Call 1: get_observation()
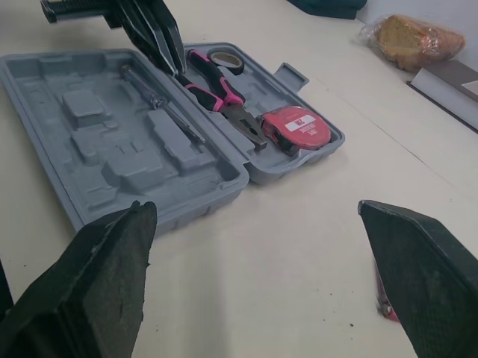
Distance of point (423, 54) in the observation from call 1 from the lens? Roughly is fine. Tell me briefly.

Roughly 54 cm.

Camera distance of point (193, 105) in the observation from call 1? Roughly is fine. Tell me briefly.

About 27 cm from the camera.

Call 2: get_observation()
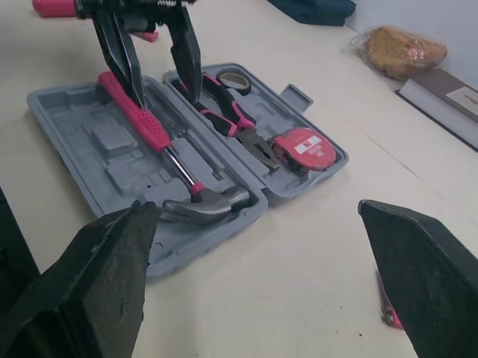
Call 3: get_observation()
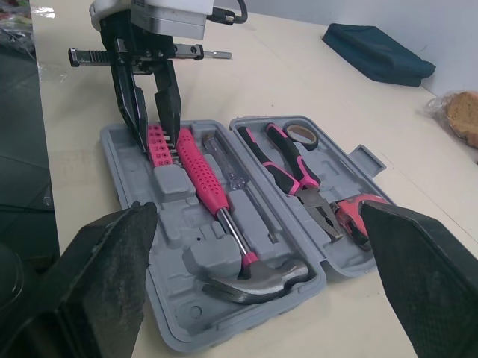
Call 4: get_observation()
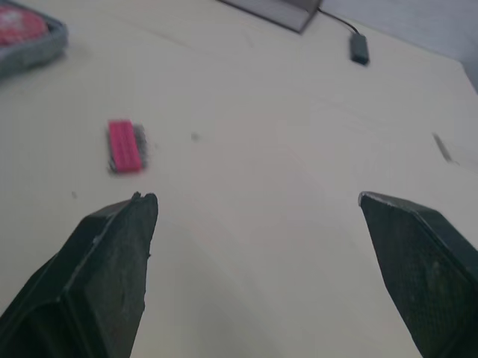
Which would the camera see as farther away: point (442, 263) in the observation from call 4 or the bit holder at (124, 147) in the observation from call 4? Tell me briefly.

The farther one is the bit holder at (124, 147) in the observation from call 4.

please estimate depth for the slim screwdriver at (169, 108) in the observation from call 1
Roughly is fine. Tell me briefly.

Close to 26 cm.

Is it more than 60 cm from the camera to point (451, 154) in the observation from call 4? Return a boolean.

false

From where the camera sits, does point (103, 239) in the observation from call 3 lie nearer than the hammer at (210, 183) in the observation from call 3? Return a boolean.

true

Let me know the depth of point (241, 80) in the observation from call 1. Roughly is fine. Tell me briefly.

Maybe 35 cm.

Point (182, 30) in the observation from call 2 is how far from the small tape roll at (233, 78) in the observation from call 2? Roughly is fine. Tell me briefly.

I get 15 cm.

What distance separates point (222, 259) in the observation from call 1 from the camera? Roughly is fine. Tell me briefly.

Roughly 20 cm from the viewpoint.

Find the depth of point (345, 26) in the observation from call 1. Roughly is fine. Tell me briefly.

The depth is 70 cm.

